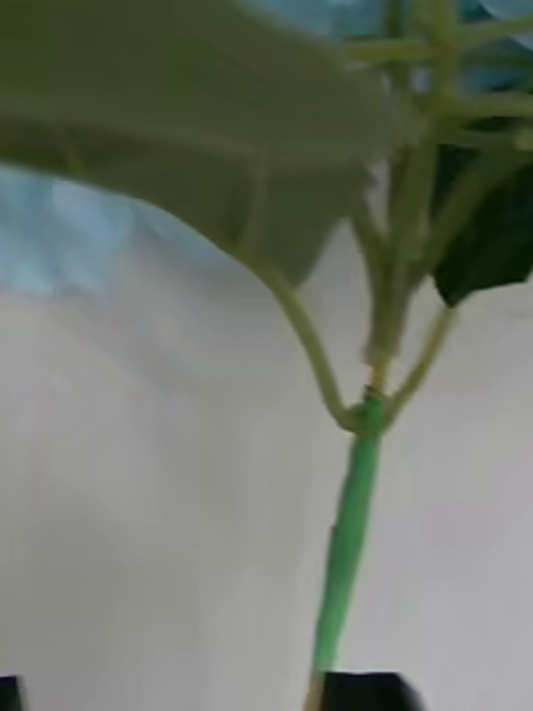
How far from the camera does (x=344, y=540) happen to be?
0.167m

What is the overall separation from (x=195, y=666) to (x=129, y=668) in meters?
0.014

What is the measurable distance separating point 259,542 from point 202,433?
22 mm

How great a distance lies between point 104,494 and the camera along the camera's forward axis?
0.177 m

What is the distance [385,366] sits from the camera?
0.529 feet

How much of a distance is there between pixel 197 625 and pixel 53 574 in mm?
31

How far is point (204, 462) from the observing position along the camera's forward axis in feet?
0.562

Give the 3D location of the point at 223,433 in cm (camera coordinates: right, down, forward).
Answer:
(-0.8, 1.4, 17.0)

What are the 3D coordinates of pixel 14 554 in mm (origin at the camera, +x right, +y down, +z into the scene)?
(-51, 40, 183)

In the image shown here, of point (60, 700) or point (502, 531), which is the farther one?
point (60, 700)

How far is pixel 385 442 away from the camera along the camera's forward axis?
163 mm

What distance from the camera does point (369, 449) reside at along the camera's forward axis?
16.4 cm

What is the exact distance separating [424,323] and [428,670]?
6.1cm

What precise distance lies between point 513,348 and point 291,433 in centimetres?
4.1

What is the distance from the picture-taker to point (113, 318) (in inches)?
6.75

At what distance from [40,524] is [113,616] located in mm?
23

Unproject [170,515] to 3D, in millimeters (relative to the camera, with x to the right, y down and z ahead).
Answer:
(-19, 30, 174)

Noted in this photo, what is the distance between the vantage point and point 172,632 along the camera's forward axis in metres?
0.177

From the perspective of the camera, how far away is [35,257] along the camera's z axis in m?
0.166
